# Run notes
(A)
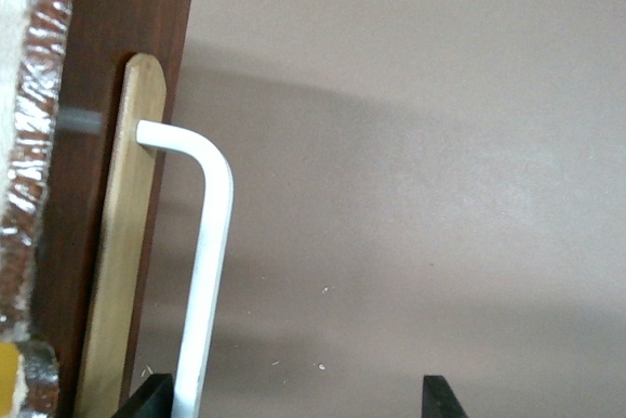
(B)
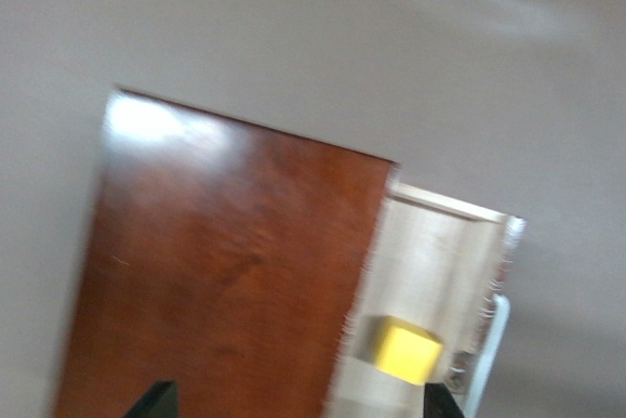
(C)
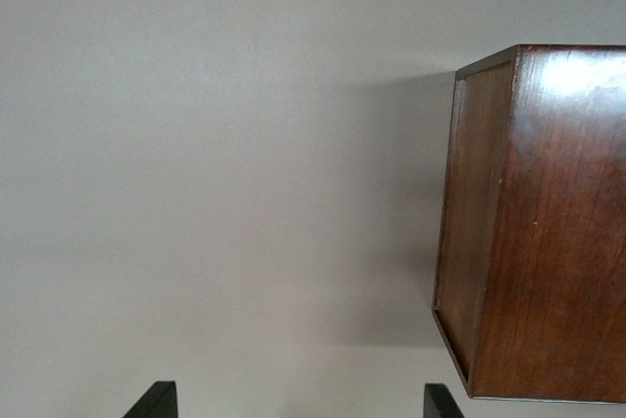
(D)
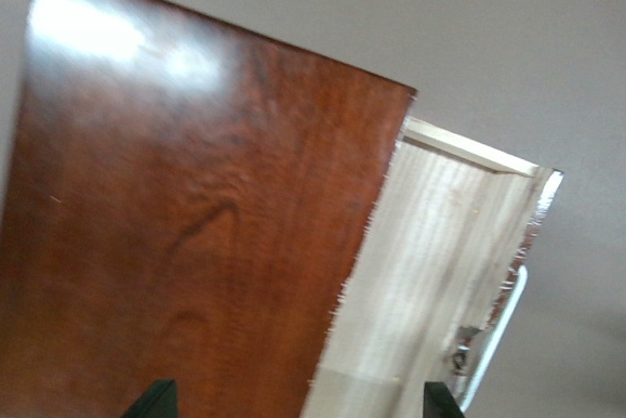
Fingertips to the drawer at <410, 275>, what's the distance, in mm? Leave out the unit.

254

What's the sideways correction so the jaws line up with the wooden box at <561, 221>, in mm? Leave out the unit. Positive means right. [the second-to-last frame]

227

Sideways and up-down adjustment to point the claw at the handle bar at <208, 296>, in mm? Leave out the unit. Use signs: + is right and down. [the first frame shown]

(-26, -50)

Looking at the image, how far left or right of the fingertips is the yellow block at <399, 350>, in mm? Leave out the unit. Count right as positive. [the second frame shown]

86

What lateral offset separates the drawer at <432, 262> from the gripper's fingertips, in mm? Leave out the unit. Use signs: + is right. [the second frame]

126

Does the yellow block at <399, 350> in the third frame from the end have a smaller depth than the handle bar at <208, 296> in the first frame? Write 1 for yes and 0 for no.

0

